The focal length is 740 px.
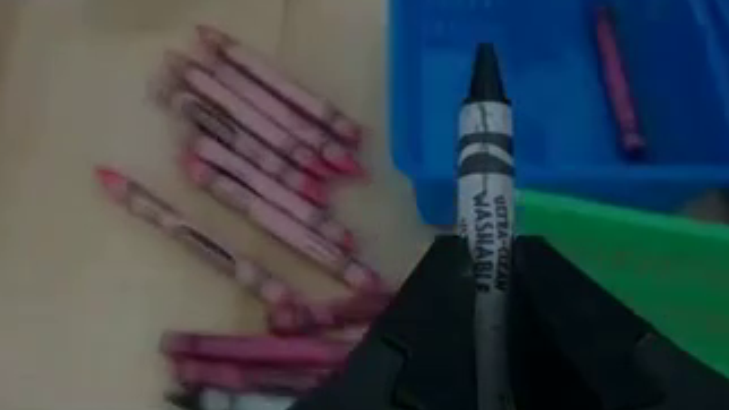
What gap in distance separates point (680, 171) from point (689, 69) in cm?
5.7

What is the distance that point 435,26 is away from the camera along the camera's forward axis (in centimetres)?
31.6

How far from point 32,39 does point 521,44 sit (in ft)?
0.69

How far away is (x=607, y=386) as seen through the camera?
64mm

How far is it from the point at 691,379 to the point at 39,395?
0.23 metres

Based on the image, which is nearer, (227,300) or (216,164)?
(227,300)

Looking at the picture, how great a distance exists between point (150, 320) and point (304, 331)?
5.2 cm

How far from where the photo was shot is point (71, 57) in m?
0.31

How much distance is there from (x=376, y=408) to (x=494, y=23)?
28.0cm

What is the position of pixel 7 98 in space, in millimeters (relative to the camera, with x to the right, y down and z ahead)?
(-142, -43, 302)

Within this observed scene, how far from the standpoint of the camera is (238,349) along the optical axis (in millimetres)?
244

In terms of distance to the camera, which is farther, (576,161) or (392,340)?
(576,161)

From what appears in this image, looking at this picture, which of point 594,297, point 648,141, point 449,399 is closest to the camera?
point 449,399

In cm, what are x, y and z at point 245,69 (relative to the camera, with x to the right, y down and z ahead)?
(-4.8, -5.6, 30.3)

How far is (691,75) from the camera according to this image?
0.25 meters

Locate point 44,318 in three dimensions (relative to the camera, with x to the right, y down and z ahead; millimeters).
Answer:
(-106, 37, 256)

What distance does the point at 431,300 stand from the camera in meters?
0.08

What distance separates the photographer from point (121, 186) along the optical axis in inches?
10.87

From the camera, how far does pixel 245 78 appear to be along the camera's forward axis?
300mm

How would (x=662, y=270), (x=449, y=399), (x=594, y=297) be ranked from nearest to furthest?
(x=449, y=399)
(x=594, y=297)
(x=662, y=270)

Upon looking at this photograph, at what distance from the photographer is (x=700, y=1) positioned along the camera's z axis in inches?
9.90

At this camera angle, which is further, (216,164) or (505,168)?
(216,164)
